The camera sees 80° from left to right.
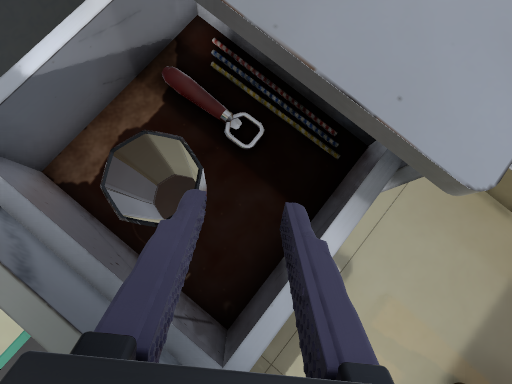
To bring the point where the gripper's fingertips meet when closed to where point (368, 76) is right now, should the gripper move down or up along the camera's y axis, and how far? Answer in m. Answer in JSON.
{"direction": "up", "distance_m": 0.080}

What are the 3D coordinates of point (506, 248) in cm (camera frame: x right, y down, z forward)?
(58.4, 13.2, 71.4)

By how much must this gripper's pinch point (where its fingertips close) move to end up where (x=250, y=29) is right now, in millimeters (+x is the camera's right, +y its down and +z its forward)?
(3, -113, 26)

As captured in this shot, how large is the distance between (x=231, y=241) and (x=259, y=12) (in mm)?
235

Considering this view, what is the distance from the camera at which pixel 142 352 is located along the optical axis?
71 millimetres

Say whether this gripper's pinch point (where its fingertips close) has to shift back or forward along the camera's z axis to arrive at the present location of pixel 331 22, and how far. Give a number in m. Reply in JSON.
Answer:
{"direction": "forward", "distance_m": 0.024}

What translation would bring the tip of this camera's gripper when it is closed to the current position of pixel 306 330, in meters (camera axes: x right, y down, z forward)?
(0.022, 0.033, -0.073)

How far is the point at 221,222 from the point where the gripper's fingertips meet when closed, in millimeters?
191

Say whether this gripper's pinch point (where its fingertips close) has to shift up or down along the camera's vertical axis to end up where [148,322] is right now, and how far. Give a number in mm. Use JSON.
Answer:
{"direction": "down", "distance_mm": 23}

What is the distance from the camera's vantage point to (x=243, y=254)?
349mm

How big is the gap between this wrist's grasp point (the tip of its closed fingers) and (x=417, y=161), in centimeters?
11.2

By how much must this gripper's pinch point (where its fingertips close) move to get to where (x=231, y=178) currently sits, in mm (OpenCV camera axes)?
(-23, -26, 196)

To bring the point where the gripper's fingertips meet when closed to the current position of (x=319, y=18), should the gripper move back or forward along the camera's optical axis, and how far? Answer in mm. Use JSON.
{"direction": "forward", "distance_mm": 24}

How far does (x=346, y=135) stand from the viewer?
382 mm

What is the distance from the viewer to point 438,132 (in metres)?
0.183

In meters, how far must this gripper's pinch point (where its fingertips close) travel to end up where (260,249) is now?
0.192

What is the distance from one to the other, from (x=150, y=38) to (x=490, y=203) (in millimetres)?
805

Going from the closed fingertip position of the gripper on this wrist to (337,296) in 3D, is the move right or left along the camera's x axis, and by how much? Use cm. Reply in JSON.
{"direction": "right", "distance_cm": 3.3}

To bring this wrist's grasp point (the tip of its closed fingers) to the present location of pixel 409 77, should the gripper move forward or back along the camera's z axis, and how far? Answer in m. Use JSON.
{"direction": "forward", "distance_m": 0.020}

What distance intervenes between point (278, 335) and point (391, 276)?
11.15 inches
